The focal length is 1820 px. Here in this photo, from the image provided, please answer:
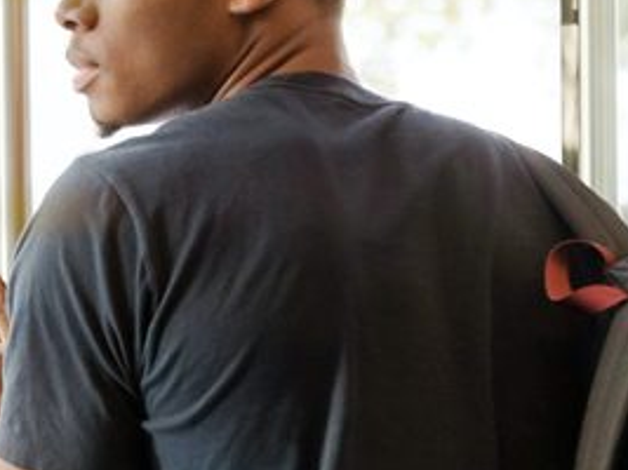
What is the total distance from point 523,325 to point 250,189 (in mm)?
206

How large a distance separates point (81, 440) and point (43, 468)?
0.10 ft

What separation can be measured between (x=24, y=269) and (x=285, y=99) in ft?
0.68

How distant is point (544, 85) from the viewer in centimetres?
251

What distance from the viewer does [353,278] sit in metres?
1.08

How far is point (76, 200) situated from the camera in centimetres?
108

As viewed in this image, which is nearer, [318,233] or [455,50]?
[318,233]

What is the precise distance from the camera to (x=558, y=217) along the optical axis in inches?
47.2

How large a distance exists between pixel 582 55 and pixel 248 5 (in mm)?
1389

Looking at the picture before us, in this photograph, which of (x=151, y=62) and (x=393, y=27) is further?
(x=393, y=27)

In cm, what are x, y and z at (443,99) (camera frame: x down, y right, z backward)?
(-18, 17, -241)

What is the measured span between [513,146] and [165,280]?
28cm

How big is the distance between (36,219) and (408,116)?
0.29 meters

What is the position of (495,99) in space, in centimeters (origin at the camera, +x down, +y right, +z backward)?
(-18, 24, -245)

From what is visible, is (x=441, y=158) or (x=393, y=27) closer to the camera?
(x=441, y=158)

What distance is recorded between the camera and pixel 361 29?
2.31 meters

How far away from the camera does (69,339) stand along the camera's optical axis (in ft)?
3.52

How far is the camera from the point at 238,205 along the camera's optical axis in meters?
1.07

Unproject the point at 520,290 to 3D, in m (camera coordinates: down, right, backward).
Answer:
(0.03, 0.13, -1.16)

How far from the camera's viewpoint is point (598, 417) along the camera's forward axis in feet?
3.59

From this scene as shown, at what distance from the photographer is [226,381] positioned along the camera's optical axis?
41.6 inches
